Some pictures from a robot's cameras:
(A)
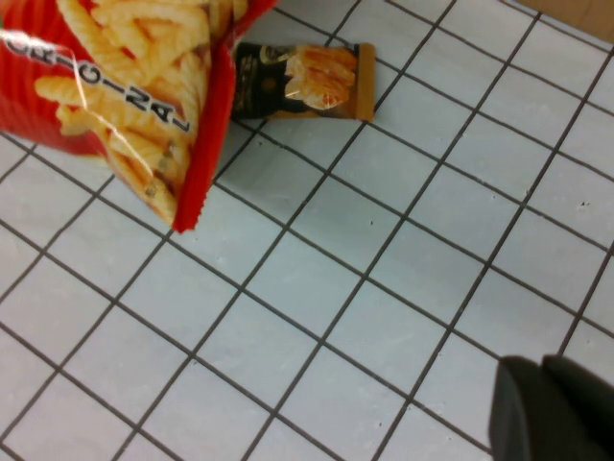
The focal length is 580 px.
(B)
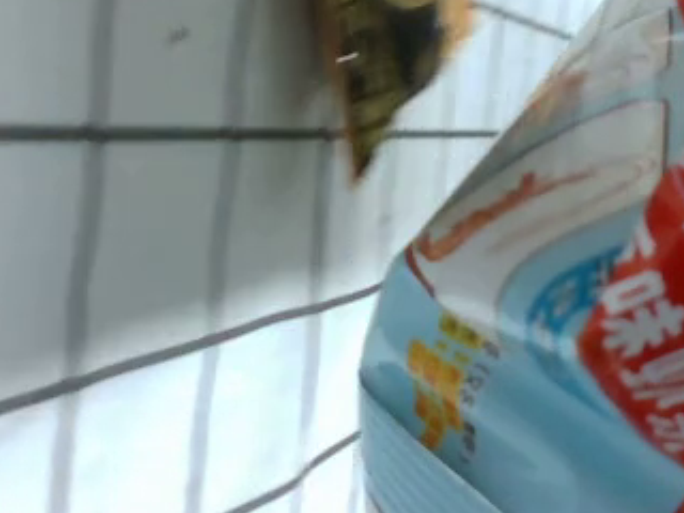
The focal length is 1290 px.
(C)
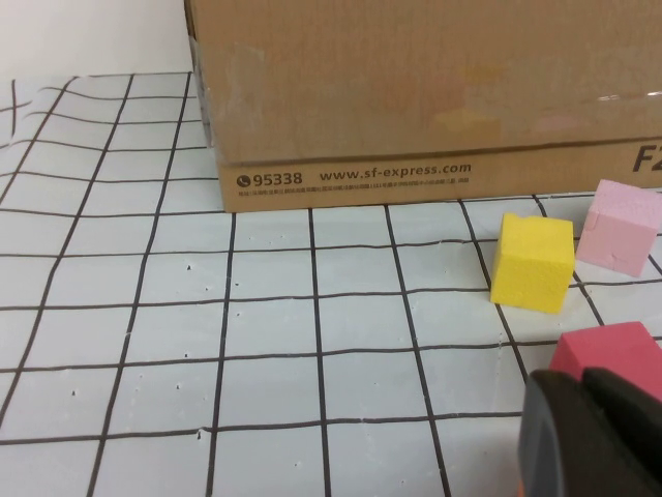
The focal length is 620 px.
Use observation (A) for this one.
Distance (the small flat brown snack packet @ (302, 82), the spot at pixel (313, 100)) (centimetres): 1.2
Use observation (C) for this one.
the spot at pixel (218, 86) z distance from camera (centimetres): 34.6
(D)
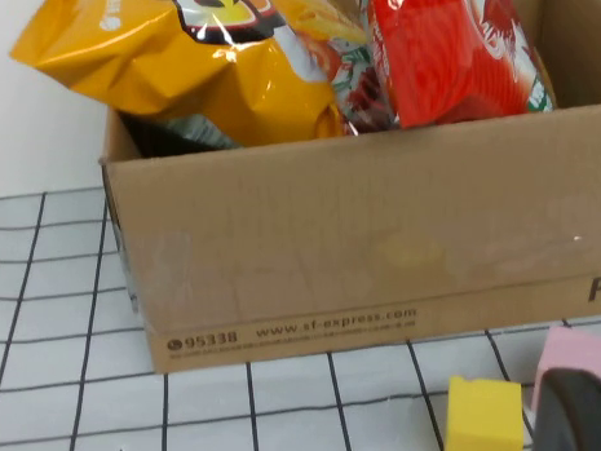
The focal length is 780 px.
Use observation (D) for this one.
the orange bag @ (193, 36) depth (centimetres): 42.2
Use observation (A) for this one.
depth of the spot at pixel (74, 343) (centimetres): 28.0
